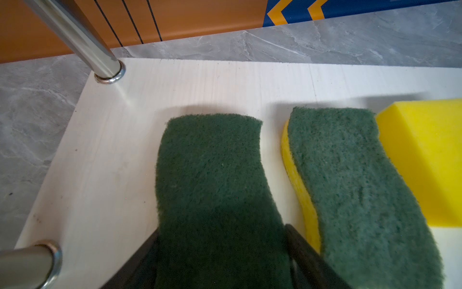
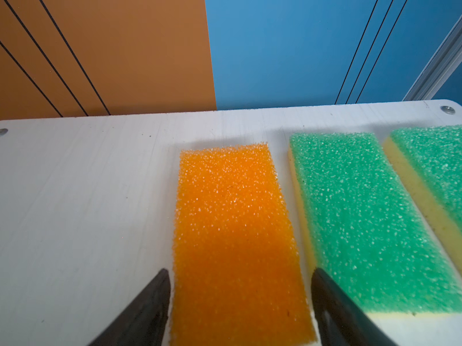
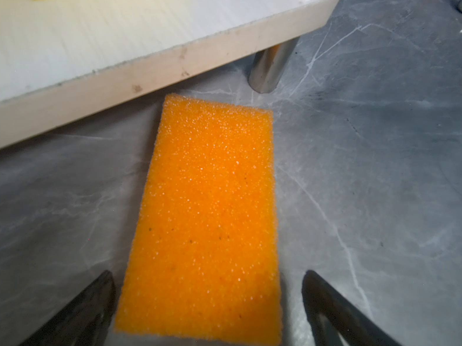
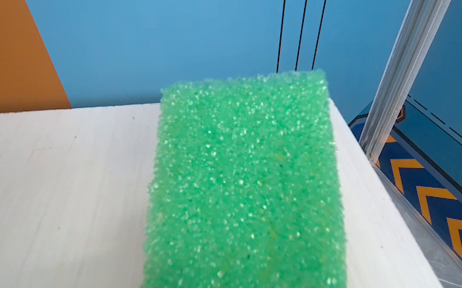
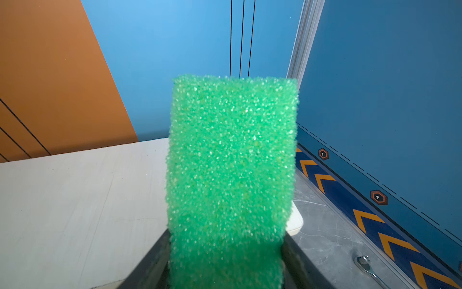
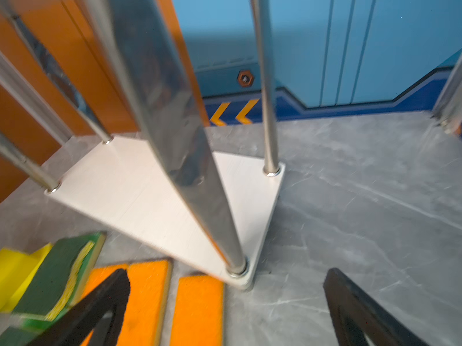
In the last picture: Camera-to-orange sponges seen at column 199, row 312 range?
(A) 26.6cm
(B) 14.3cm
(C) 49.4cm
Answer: A
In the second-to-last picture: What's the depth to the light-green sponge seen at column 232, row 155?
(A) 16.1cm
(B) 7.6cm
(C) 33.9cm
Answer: B
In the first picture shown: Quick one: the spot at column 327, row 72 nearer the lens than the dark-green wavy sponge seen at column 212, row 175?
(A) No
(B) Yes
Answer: A
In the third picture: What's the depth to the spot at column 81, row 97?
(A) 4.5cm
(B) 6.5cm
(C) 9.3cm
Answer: B
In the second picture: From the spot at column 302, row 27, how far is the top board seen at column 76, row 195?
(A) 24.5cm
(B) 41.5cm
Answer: B
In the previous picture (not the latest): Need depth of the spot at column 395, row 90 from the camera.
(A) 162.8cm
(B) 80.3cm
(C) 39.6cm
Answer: C
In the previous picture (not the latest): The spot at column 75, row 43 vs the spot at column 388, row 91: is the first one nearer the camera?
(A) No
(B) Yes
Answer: B
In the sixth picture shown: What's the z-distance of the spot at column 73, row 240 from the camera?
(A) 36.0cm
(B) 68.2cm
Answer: A
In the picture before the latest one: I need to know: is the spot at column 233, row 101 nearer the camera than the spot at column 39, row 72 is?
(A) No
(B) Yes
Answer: B
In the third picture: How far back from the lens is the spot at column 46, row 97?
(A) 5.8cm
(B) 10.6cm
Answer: A
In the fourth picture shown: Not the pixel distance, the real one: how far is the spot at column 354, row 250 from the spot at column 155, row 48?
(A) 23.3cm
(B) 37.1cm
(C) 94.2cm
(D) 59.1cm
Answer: B
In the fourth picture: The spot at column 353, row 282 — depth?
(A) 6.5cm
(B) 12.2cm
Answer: B
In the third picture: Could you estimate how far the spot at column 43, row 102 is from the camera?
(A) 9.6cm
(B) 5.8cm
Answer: B
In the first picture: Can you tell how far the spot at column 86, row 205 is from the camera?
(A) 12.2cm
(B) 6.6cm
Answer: A
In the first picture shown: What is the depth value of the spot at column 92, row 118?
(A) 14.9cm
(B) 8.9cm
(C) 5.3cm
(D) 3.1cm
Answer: A
